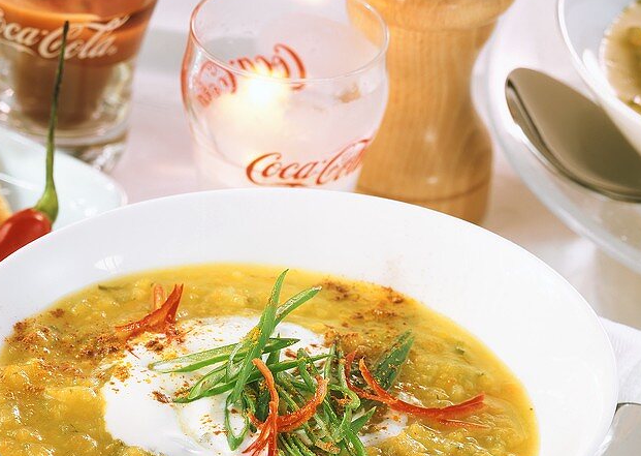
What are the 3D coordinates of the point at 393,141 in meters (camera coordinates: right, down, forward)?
(0.17, -0.21, 3.10)

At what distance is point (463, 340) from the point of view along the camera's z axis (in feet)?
7.39

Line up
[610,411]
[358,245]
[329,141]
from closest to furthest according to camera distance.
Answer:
[610,411], [358,245], [329,141]

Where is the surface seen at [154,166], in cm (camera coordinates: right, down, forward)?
(-42, -15, 334)

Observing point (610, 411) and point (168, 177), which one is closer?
point (610, 411)

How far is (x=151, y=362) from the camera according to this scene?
2.07 m

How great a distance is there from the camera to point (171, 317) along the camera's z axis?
2.19m

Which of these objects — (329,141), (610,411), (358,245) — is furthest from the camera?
(329,141)

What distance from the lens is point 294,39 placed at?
3.02 meters

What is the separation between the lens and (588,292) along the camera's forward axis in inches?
116

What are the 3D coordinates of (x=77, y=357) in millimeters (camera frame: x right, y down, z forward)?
(-389, 207, 2095)

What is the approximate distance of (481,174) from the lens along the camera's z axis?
124 inches

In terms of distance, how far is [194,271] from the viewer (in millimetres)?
2349

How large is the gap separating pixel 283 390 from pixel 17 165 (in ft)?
4.24

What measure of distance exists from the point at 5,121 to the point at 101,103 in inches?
9.9

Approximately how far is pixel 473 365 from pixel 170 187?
1.29 m

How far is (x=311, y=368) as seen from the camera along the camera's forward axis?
2.05 meters

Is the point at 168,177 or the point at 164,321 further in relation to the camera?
the point at 168,177

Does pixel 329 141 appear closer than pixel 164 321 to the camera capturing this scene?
No

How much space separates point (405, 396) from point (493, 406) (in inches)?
5.9

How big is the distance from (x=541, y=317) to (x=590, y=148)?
0.94 metres

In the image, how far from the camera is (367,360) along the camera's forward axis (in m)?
2.13

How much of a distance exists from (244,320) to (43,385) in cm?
37
